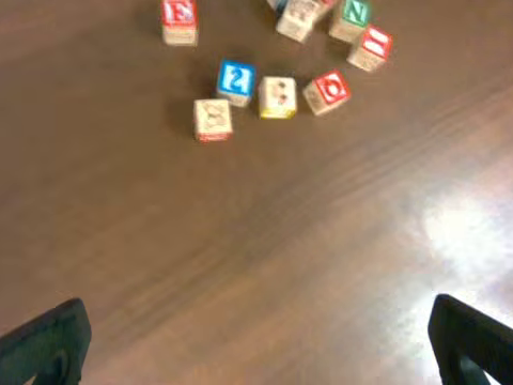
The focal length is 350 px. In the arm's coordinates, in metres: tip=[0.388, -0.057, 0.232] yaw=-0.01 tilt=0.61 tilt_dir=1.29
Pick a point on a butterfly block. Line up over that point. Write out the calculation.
Butterfly block: at (326, 92)
Spot straight below the gripper: (213, 261)
Offset right in the image ≈ 0.104 m
Offset up in the image ≈ 0.165 m
Image right, in the arm's axes = (cos(yaw), sin(yaw)) = (cos(-0.01), sin(-0.01)) = (1.000, -0.010)
Image up, in the arm's axes = (-sin(yaw), cos(yaw)) = (0.010, 1.000)
Move = offset right × image right + offset up × image up = 0.104 × (1.000, -0.010) + 0.165 × (0.010, 1.000) = (0.106, 0.164) m
New position = tip + move = (0.388, -0.057) + (0.106, 0.164) = (0.494, 0.107) m
Length of the move = √(0.106² + 0.164²) = 0.195 m
Lined up already (within 0.02 m)? 0.195 ≥ 0.02, so no
